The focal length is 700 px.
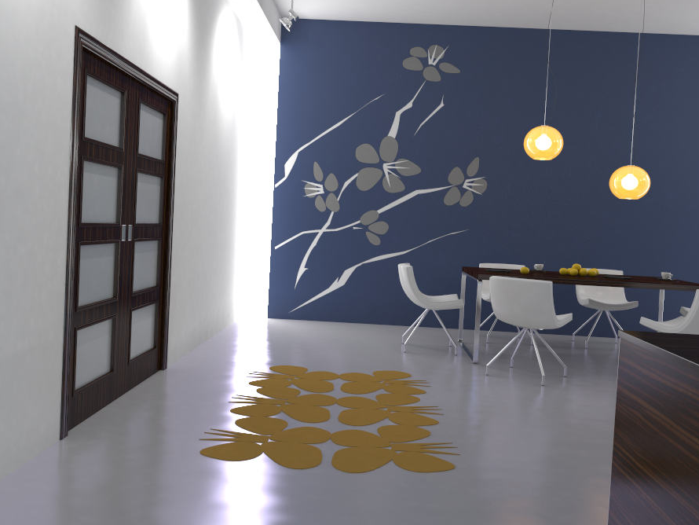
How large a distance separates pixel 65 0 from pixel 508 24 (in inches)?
225

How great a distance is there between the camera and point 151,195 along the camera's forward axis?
483cm

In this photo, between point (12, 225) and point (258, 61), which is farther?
point (258, 61)

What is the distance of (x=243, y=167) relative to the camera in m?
7.79

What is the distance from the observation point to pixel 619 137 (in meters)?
7.95

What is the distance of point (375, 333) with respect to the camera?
7479mm

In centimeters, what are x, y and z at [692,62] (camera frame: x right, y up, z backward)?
(390, 227, -787)

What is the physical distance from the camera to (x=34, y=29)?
3019mm

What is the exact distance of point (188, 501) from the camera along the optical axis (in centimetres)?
285

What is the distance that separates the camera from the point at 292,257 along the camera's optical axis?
8.17 m

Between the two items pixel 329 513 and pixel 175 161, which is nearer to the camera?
pixel 329 513

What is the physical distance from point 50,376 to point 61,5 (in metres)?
1.77

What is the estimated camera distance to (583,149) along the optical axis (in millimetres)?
7966

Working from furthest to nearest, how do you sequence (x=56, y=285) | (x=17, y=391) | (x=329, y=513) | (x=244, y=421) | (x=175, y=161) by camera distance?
(x=175, y=161), (x=244, y=421), (x=56, y=285), (x=17, y=391), (x=329, y=513)

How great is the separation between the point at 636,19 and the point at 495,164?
212 centimetres

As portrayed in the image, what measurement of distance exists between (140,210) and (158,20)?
127 cm

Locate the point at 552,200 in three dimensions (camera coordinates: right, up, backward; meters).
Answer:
(2.34, 0.71, -8.02)

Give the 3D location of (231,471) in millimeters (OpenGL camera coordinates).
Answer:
(-541, -955, -3211)

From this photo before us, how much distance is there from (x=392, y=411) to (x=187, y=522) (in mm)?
1936

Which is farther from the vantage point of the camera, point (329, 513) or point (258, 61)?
point (258, 61)

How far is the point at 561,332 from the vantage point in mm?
8089

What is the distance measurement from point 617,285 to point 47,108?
4710 mm

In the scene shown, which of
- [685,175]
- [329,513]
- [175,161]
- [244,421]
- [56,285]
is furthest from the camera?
[685,175]
